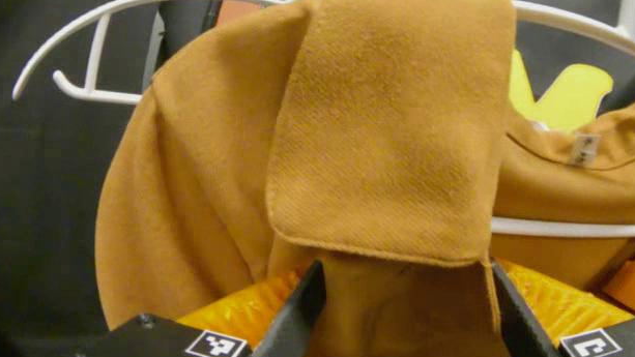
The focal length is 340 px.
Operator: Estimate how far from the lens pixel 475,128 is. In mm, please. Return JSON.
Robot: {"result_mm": 76}
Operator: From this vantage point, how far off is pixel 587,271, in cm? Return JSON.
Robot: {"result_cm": 11.9}
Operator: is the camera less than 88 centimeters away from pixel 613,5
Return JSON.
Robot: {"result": true}
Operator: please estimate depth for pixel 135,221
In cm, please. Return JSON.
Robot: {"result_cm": 11.6}
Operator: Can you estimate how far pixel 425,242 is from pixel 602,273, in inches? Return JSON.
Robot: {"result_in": 5.2}
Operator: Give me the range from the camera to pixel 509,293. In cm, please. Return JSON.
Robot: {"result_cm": 9.3}
